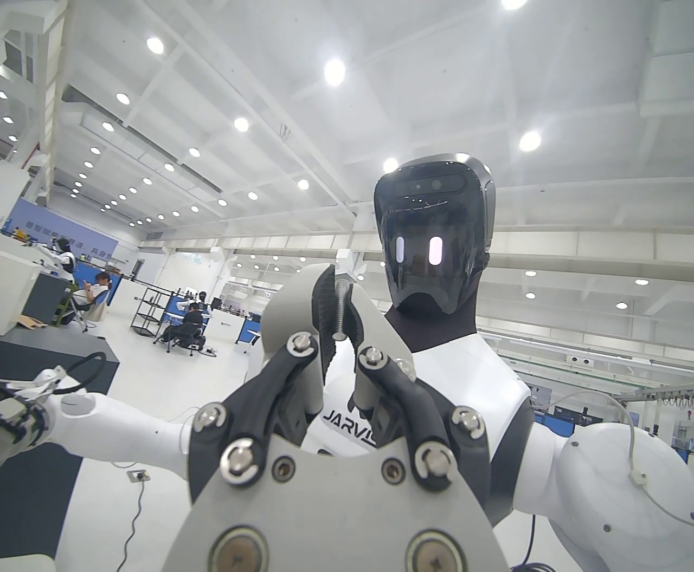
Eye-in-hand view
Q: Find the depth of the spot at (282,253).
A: 728.1 centimetres
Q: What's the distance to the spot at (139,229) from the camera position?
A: 702.3 centimetres
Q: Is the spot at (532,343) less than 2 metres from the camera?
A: No
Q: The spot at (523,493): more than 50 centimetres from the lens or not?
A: No
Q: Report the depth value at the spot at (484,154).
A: 345.0 centimetres
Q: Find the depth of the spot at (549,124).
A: 275.2 centimetres
